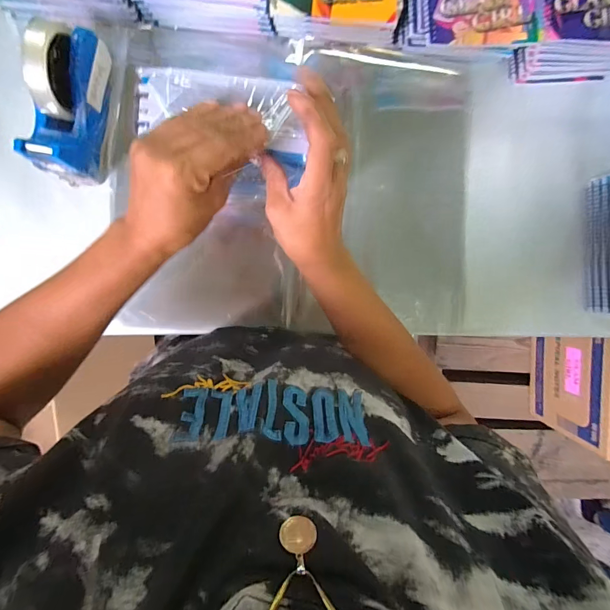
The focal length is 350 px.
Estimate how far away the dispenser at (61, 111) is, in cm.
39.4
